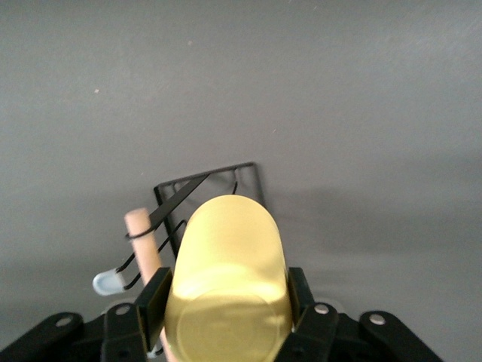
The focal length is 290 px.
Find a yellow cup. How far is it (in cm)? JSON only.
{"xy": [228, 309], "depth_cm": 11.6}
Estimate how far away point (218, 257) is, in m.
0.126
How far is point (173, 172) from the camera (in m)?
0.365
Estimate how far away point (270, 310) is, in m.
0.116
